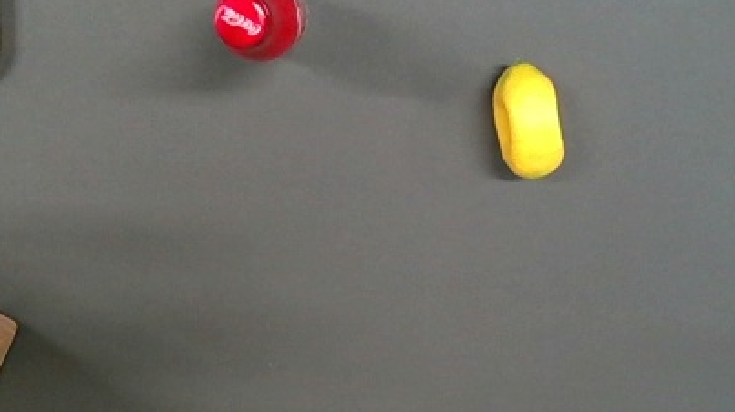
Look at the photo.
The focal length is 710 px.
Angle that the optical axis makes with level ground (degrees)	75
